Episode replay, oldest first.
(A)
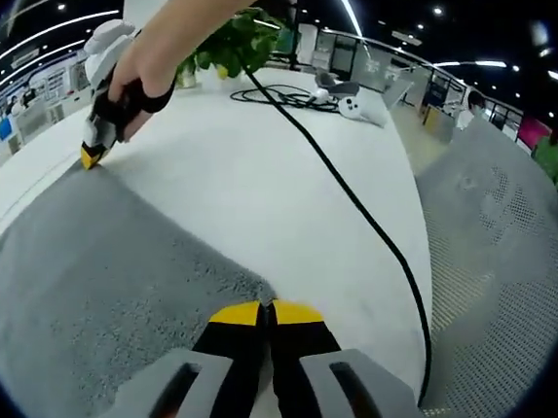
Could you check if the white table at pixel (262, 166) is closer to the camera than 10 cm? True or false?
False.
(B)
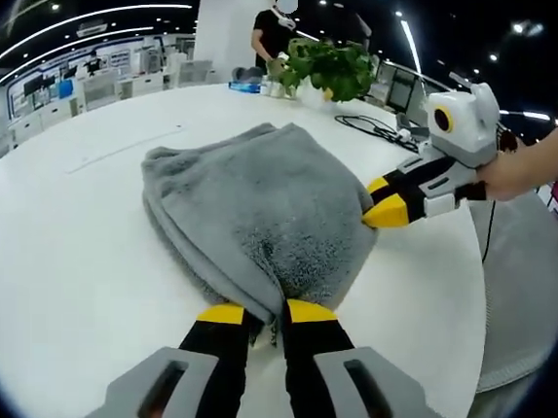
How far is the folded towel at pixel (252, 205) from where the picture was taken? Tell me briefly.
It's 14.4 cm away.
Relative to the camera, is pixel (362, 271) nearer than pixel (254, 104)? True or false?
True.
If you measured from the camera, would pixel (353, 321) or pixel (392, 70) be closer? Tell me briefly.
Pixel (353, 321) sits closer.
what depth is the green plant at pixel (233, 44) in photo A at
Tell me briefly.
Its depth is about 42.2 cm.
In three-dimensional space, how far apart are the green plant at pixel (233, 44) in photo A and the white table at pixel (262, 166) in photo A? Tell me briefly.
My estimate is 44.9 cm.
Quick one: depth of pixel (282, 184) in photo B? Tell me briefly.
About 16.5 cm from the camera.
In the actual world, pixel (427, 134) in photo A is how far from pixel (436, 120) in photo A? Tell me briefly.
My estimate is 72.4 cm.
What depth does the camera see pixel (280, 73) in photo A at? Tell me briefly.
108.1 cm.
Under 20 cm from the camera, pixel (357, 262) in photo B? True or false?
True.
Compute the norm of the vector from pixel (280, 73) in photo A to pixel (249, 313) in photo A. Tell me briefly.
Estimated: 133.1 cm.
